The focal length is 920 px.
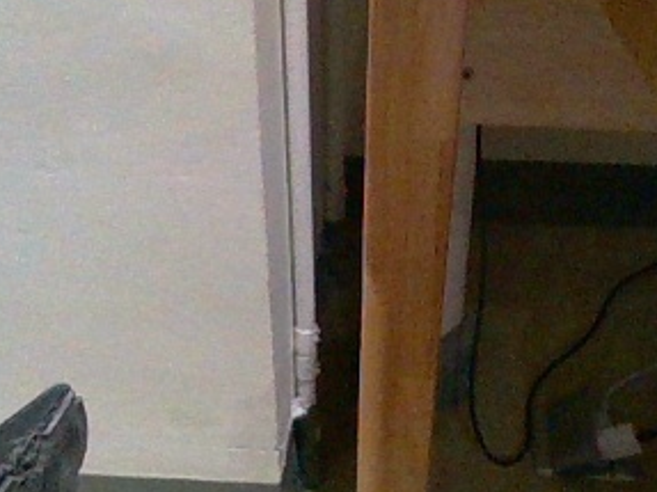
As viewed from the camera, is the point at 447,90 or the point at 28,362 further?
the point at 28,362

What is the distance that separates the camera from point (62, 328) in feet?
2.76

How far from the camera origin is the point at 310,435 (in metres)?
1.00

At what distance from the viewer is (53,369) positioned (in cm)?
86.9

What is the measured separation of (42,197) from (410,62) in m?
0.49

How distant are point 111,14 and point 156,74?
5.5 cm

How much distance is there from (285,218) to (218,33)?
191 millimetres

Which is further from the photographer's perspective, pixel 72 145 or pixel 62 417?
pixel 72 145

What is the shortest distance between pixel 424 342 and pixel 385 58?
0.481ft

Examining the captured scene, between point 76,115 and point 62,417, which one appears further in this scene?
point 76,115

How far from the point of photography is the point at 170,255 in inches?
31.23

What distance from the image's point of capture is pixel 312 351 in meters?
0.95

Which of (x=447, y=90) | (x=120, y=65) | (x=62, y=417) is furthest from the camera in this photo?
(x=120, y=65)

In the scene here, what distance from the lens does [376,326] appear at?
44.2 cm

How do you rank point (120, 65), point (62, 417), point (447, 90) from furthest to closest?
point (120, 65) > point (447, 90) > point (62, 417)

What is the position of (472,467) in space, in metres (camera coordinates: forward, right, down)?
(1.093, 0.174, 0.266)

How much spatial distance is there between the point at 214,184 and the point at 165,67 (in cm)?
10.5

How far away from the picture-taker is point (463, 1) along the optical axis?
34.5 centimetres

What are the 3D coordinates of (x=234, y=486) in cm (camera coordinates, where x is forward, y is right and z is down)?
(93.7, -9.5, 24.4)

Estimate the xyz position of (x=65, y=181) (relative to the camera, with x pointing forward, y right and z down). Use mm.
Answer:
(758, -215, -53)

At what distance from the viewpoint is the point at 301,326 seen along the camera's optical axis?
0.93 meters

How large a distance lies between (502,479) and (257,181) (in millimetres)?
533

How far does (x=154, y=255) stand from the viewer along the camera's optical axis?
2.604 ft
